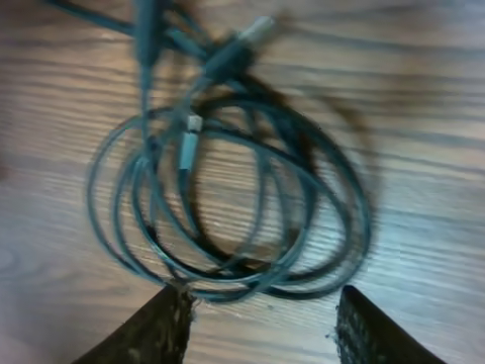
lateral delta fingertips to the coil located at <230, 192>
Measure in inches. Approximately 0.8 in to the left.
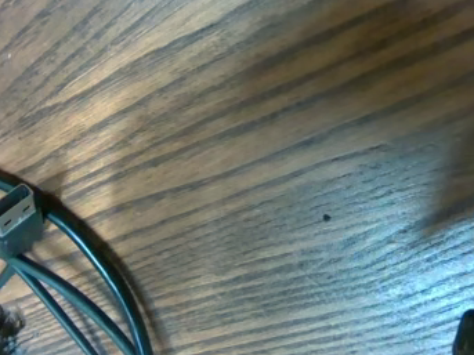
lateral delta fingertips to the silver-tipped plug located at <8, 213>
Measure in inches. Approximately 2.8 in to the left.
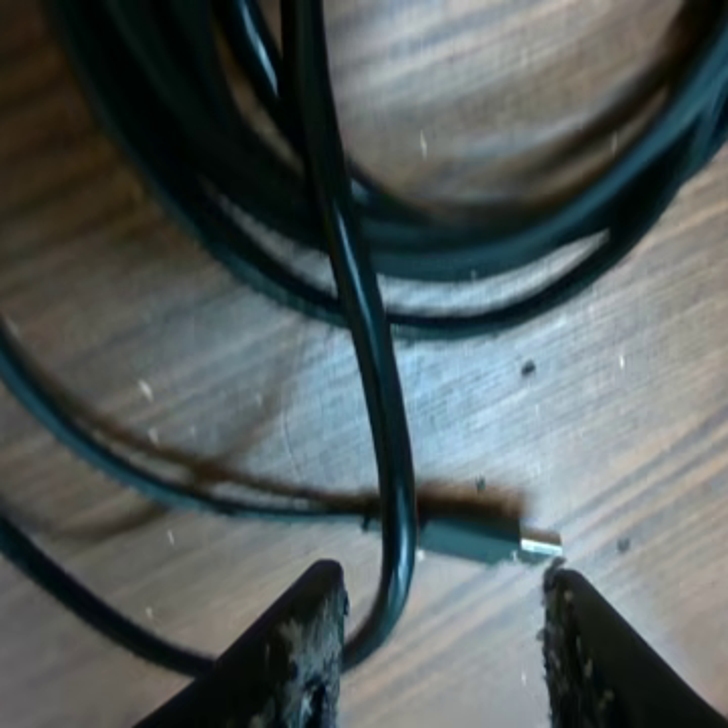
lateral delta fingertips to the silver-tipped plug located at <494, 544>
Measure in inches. Approximately 0.4 in to the right.
